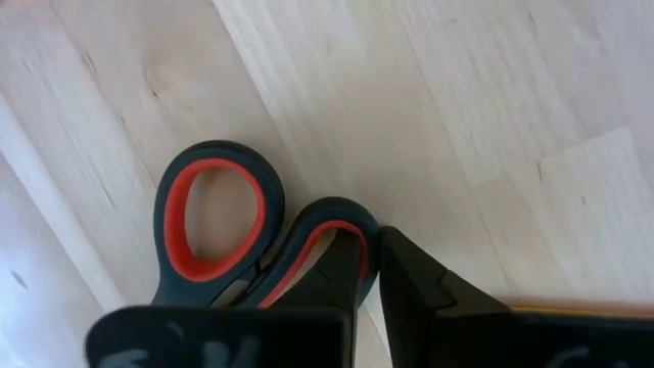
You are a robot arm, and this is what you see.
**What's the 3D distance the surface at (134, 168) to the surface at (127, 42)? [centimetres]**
3.9 cm

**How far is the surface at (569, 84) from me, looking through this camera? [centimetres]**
9.1 cm

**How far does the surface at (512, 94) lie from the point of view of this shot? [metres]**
0.093 m

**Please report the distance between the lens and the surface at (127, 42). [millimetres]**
100 mm

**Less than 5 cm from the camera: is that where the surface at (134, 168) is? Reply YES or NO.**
NO

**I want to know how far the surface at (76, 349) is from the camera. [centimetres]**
12.2 cm

